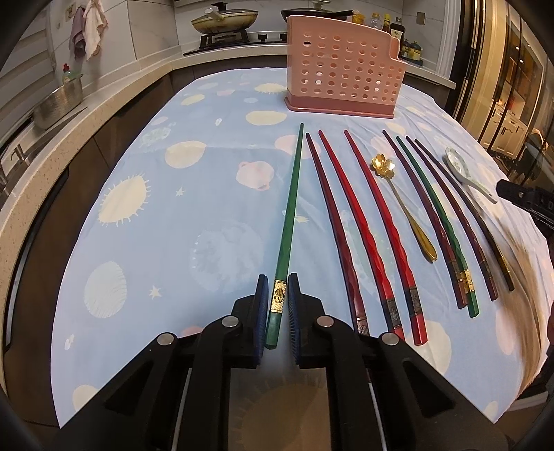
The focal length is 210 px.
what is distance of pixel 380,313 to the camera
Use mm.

Roughly 114 mm.

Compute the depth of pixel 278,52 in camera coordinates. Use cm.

Roughly 58.9 cm.

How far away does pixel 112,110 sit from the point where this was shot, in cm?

Roughly 30.3 cm.

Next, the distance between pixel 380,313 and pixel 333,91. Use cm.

Roughly 28.6 cm.

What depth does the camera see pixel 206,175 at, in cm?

Roughly 19.0 cm.

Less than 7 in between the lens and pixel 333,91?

No.

